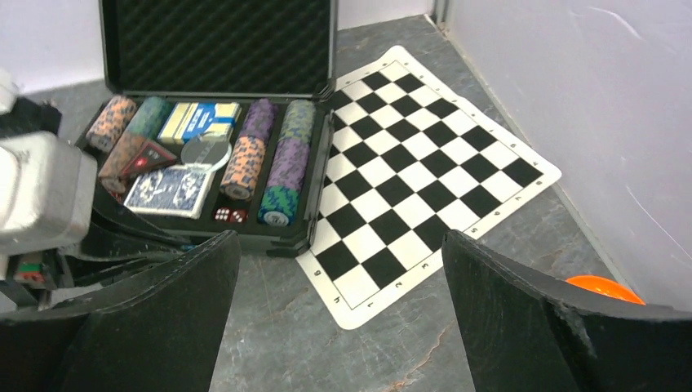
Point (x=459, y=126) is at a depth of 0.50 metres.
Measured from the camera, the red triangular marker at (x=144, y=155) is 0.42 metres away.
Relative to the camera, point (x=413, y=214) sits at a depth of 0.42 metres.
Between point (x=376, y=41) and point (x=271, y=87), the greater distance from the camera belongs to point (x=376, y=41).
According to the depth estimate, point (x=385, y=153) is 0.48 metres from the camera.
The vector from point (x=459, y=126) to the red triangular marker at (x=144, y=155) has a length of 0.41 metres.
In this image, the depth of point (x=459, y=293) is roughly 0.13 metres.
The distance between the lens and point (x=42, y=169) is 0.13 metres.
